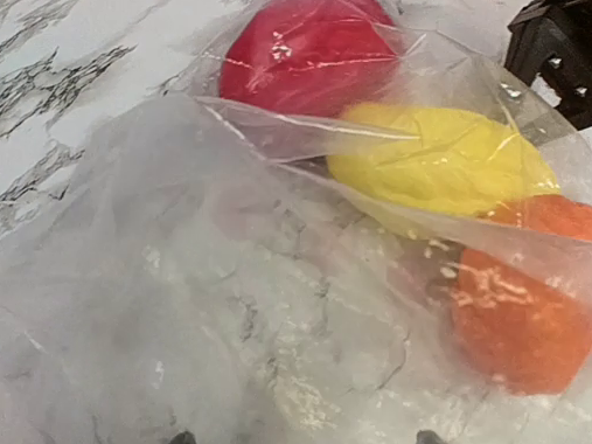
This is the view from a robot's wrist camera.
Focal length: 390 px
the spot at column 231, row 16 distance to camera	23.7 cm
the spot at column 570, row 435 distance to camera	13.8 cm
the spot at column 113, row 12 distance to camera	23.3 cm
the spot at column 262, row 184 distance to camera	18.1 cm
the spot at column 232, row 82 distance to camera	14.8 cm
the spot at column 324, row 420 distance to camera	13.8 cm
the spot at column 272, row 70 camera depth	14.4 cm
